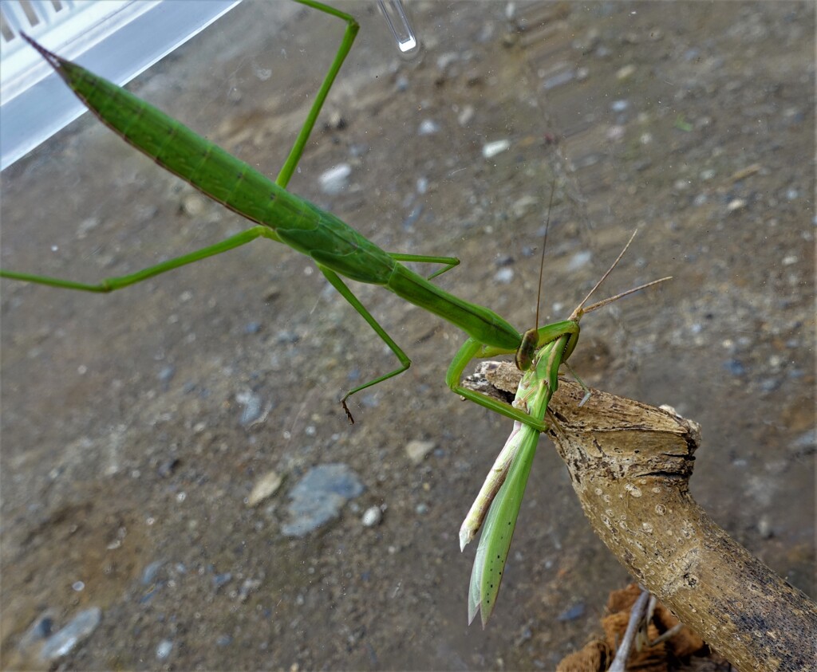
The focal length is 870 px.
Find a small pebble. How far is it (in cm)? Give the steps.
Position in the image: (320, 497)
Edges: (282, 532), (350, 469)
Apparent size = √((350 - 282)² + (532 - 469)²) = 93 px
True size ≈ 2.3 cm
Depth = focal length × true size / apparent size = 870 × 2.3 / 93 = 21.5 cm
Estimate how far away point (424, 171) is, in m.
0.240
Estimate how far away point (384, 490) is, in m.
0.214
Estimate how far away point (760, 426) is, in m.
0.222
